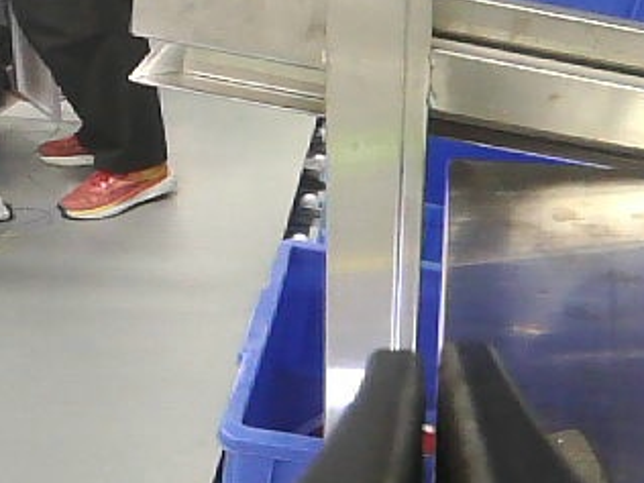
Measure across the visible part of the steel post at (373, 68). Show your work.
Physical span ≈ 6.2 cm
Endpoints: (326, 68), (428, 69)
Span in pixels = √((428 - 326)² + (69 - 68)²) = 102 px
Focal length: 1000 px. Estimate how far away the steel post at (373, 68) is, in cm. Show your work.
Distance from the camera = focal length × physical span / span in pixels = 1000 × 6.2 / 102 = 60.8 cm
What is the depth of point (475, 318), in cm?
46.5
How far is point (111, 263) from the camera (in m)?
2.221
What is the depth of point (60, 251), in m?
2.259
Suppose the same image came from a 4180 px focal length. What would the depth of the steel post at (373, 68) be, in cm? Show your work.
Distance from the camera = focal length × physical span / span in pixels = 4180 × 6.2 / 102 = 254.1 cm
